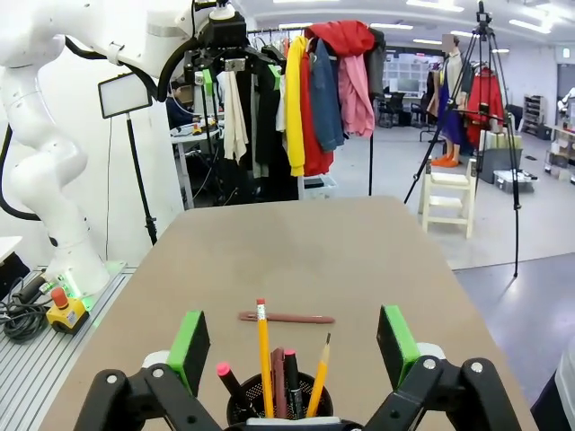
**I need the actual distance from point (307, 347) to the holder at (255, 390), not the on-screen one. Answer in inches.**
About 6.6 inches.

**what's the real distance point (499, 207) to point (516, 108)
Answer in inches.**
Roughly 164.4 inches in a straight line.

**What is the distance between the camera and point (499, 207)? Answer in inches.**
About 111.9 inches from the camera.

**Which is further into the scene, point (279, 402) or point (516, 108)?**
Looks like point (516, 108).

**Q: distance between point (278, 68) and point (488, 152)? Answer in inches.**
roughly 153.0 inches

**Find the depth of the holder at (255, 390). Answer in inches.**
Somewhere near 10.0 inches.

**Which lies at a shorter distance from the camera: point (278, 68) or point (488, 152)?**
Point (278, 68), by the look of it.

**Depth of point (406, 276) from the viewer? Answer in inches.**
Close to 21.0 inches.

